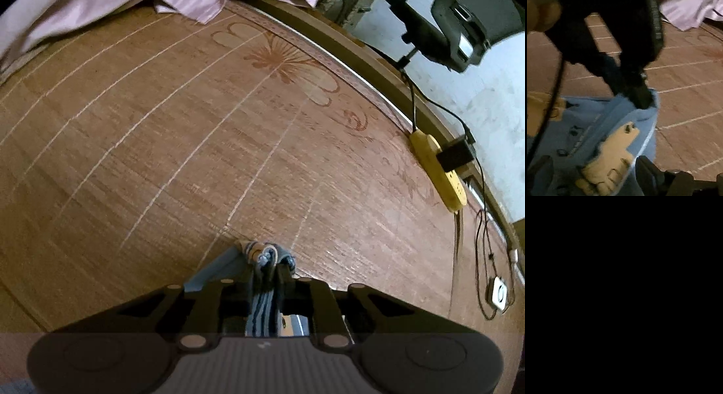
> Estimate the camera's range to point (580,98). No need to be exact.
About 25 centimeters.
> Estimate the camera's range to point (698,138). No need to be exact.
About 24 centimeters.
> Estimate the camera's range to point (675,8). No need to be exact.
About 55 centimeters.
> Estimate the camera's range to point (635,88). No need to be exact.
About 19 centimeters.
